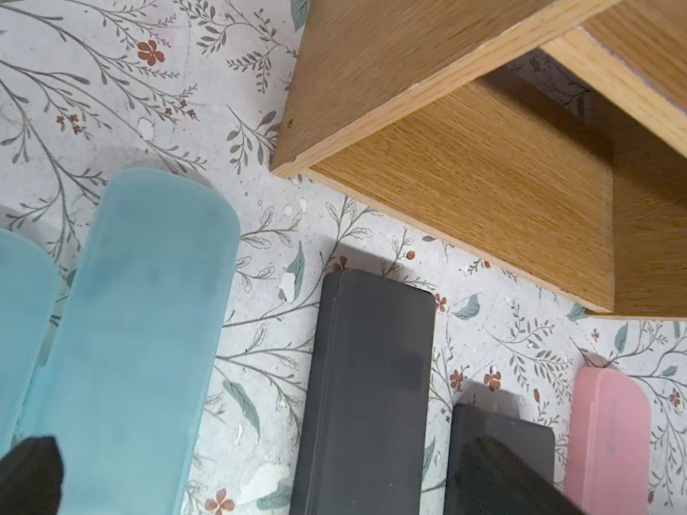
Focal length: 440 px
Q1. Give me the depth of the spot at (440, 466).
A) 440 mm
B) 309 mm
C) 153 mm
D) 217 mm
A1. B

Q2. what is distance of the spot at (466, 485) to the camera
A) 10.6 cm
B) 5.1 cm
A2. A

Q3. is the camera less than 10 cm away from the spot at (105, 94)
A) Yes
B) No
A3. B

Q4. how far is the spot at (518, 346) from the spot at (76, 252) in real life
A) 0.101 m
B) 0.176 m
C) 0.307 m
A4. C

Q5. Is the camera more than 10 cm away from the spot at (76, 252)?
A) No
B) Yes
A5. B

